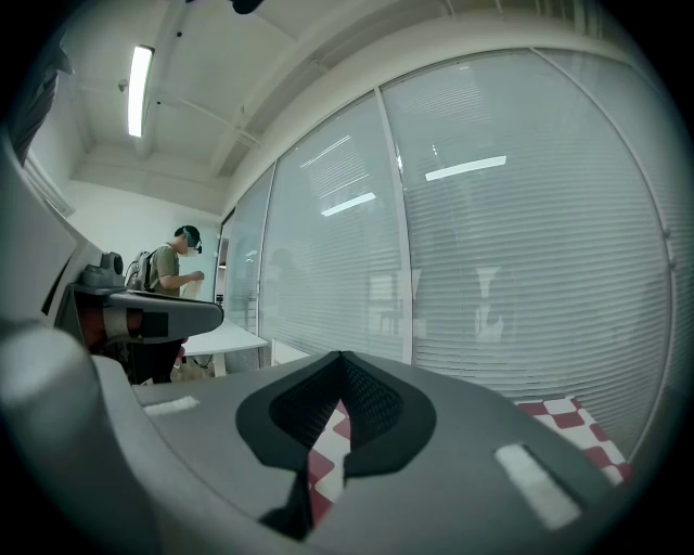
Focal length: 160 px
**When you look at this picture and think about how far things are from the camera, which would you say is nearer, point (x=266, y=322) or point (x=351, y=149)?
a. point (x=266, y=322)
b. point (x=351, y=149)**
b

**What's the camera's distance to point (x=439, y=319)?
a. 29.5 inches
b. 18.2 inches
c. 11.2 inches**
b

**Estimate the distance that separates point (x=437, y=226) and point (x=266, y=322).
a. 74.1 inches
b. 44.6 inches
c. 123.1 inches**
b

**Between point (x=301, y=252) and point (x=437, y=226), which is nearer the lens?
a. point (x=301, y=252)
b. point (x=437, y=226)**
b

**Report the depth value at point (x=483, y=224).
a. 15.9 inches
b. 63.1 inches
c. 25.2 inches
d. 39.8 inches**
a

